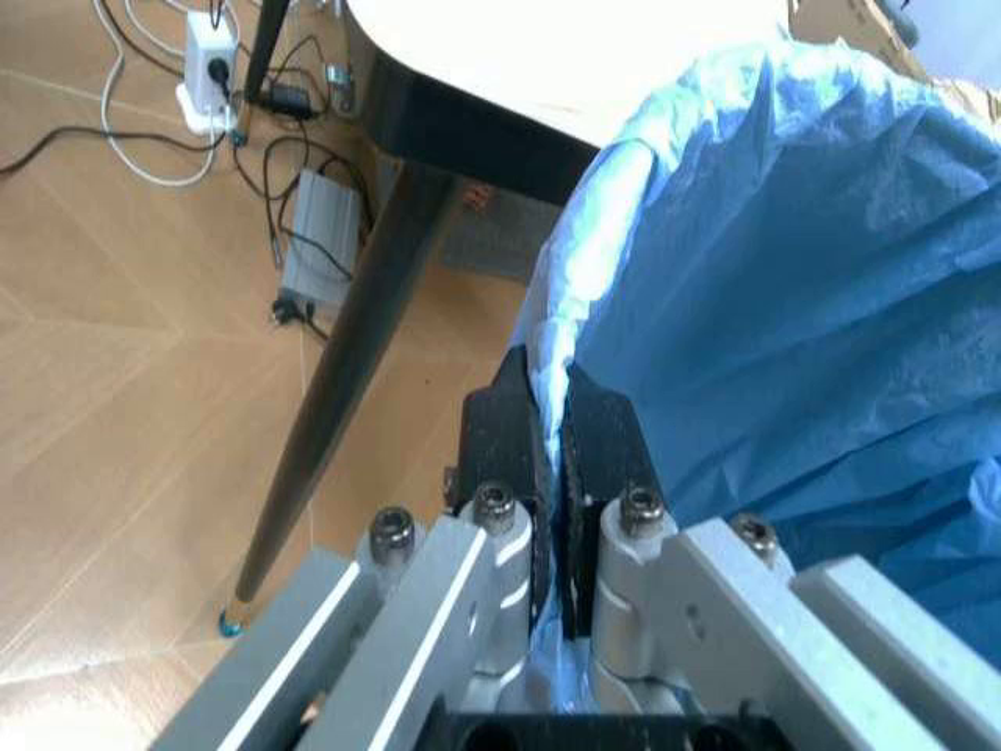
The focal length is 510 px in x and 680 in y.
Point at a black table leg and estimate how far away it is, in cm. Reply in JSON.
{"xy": [352, 346], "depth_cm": 42.8}
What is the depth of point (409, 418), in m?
1.041
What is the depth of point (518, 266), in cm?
132.2
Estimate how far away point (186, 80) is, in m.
1.015
